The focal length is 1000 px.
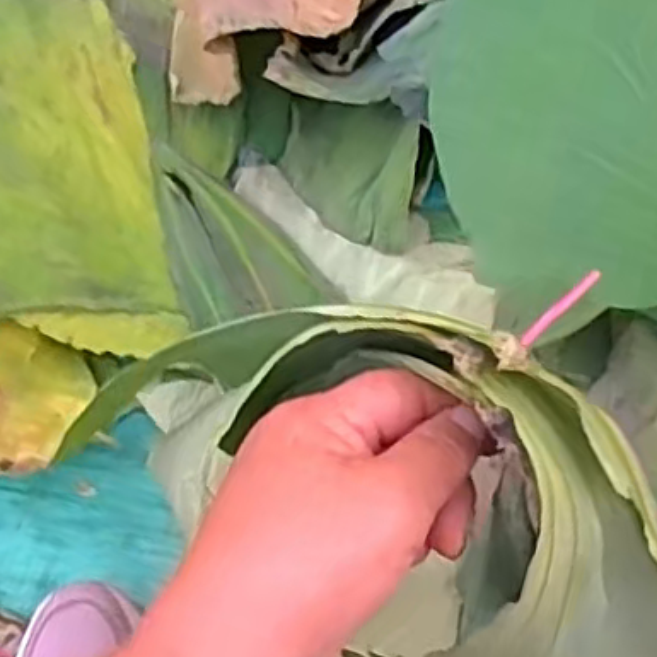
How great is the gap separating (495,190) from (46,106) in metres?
0.392

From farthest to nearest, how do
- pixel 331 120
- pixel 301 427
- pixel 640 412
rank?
pixel 331 120, pixel 640 412, pixel 301 427

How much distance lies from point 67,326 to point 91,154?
13.3 centimetres

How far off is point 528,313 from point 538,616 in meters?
0.456

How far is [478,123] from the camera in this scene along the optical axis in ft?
1.696

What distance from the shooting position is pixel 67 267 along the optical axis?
2.471 ft

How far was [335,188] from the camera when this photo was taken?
842 millimetres

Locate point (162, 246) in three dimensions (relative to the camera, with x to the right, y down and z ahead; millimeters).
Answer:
(-125, -63, 784)

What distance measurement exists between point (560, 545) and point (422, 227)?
52.8cm

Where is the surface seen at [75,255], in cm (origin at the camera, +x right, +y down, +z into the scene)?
(-18.3, -5.4, 75.6)

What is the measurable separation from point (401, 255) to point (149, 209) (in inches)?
7.93

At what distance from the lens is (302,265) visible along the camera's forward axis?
0.803m

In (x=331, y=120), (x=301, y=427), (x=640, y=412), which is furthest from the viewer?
(x=331, y=120)

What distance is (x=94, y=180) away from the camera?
776 mm

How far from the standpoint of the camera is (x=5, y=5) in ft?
2.515

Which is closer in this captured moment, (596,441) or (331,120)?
(596,441)

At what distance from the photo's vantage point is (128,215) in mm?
781

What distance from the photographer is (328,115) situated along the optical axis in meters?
0.864

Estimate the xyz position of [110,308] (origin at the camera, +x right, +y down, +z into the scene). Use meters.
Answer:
(-0.160, -0.015, 0.763)

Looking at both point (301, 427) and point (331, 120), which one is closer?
point (301, 427)

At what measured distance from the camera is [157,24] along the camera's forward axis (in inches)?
34.81

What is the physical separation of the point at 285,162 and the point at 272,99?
0.057 meters
